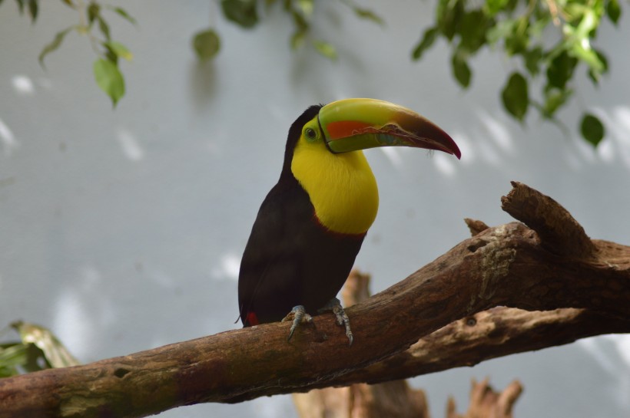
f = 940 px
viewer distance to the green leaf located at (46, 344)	1.26 m.
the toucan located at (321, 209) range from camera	1.09 m.
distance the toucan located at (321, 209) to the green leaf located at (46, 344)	0.44 m.
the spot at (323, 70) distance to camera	1.46 m.
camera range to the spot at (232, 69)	1.42 m.
